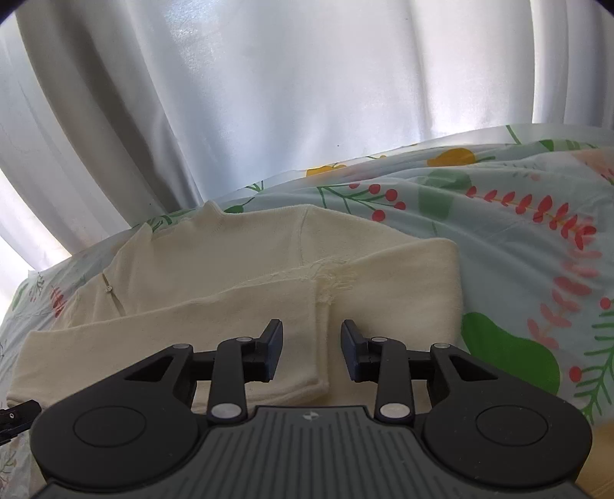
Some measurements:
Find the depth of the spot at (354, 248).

21.3 centimetres

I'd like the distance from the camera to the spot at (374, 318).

14.5 centimetres

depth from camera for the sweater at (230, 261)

24.8 centimetres

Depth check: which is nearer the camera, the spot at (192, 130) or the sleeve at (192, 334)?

The sleeve at (192, 334)

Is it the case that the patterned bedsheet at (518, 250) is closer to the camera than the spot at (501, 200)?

Yes

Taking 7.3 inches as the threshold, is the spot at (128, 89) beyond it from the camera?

Yes

